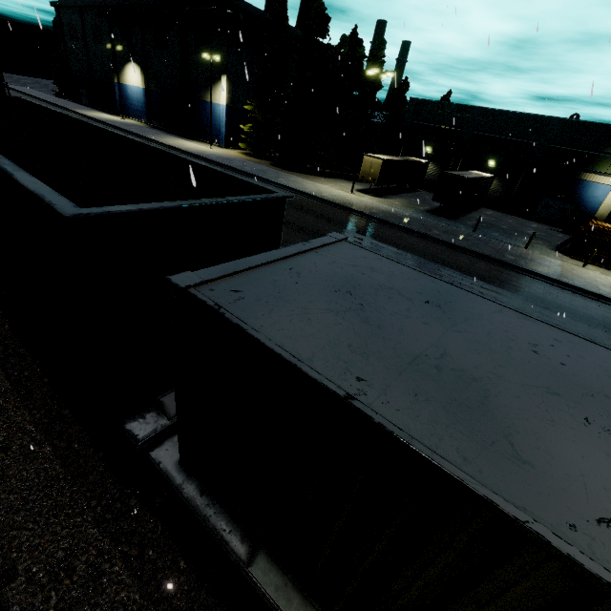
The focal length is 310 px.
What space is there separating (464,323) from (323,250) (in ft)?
5.72

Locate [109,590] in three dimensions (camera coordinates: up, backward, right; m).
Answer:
(-3.61, -3.88, -2.49)

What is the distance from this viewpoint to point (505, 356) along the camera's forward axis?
2406mm

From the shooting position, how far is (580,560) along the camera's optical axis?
1224mm

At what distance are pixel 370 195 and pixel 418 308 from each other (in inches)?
1244

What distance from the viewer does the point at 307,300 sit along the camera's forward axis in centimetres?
262

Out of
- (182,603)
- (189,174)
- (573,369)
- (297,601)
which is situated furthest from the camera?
(189,174)

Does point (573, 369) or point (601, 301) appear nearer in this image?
point (573, 369)

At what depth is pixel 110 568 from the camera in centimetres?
406

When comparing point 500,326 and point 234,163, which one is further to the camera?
point 234,163

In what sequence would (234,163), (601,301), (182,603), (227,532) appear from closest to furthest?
(227,532) < (182,603) < (601,301) < (234,163)

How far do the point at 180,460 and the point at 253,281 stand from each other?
2.59 meters

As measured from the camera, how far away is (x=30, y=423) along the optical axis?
18.1 feet

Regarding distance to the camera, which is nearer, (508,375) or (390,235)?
(508,375)

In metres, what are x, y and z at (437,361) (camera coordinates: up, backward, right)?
(-0.40, -2.20, 0.95)

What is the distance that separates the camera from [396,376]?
78.0 inches

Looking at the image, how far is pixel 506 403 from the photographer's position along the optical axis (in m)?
1.95

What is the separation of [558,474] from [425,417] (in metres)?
0.68

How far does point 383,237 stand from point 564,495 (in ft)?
64.2

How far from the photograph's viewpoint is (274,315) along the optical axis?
2.33 m

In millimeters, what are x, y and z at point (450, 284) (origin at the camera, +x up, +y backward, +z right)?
(245, -3480, 1648)

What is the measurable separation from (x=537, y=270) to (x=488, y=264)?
295cm

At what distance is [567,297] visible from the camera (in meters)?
16.3
